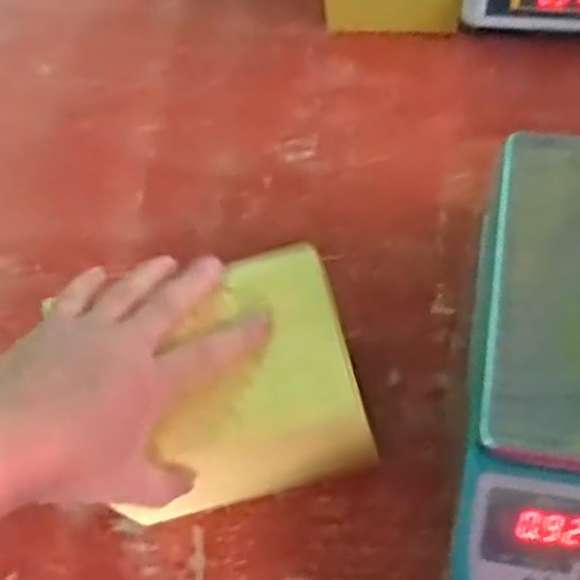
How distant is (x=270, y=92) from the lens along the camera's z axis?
2.201ft

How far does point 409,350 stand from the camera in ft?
1.782

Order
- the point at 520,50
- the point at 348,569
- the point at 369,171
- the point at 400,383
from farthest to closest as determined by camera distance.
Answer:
the point at 520,50, the point at 369,171, the point at 400,383, the point at 348,569

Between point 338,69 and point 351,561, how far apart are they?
16.88 inches

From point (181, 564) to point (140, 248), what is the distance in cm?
25.6

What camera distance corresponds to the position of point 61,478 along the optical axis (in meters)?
0.356

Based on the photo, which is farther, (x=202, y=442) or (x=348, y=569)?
(x=348, y=569)

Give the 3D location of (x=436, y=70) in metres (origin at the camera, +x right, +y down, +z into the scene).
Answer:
(0.131, -0.189, 0.687)

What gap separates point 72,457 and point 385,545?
212 mm

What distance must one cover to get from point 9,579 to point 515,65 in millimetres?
581

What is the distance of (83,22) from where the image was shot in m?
0.723

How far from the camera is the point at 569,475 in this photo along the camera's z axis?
1.296ft

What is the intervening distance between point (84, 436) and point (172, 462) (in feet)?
0.190

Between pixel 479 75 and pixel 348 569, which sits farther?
pixel 479 75

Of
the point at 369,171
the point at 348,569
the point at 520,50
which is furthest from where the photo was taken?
the point at 520,50

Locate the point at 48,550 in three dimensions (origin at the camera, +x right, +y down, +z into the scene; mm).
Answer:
(-156, 171, 484)

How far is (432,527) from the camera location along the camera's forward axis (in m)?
0.465

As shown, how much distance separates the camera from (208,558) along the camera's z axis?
47.2cm

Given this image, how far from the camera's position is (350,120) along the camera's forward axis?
656 millimetres

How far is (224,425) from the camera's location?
0.409 m

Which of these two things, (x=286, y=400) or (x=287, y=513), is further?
(x=287, y=513)

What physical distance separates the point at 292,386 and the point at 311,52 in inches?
15.22

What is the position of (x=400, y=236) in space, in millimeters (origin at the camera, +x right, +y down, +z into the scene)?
(88, -39, 595)
